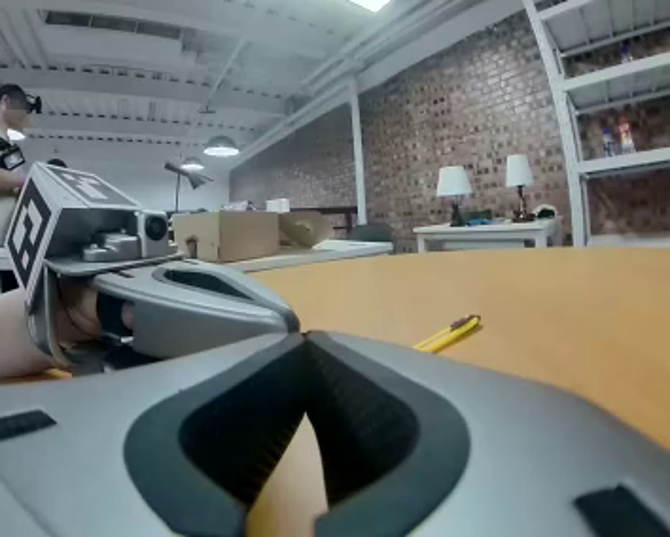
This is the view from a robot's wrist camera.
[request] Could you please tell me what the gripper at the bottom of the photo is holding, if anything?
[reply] The gripper doesn't appear to be holding anything.
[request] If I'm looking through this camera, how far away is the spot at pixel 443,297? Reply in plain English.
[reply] The range from the camera to the spot at pixel 443,297 is 1.4 feet.
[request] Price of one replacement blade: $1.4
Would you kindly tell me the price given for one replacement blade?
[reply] $1.4
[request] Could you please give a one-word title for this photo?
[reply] Workshop
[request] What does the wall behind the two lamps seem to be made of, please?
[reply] Brick
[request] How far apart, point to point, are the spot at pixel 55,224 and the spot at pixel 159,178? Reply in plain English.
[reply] From the spot at pixel 55,224 to the spot at pixel 159,178 it is 16.3 feet.
